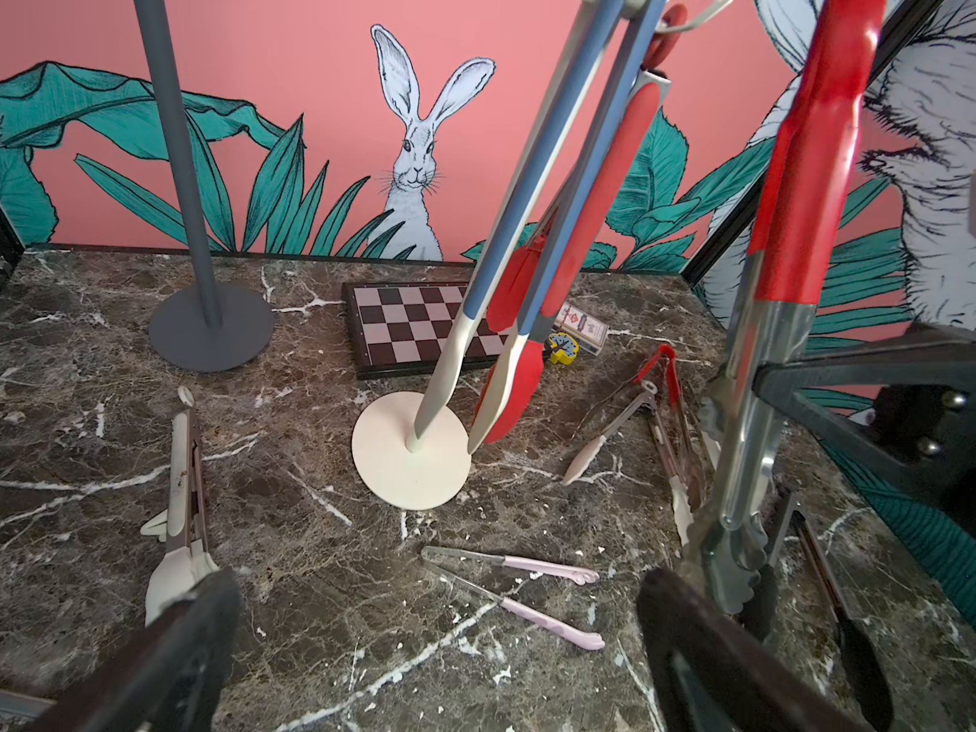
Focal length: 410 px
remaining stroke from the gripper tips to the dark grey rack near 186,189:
336 mm.
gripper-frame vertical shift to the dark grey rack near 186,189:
Up by 45 mm.
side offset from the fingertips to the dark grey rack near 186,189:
Left by 224 mm.
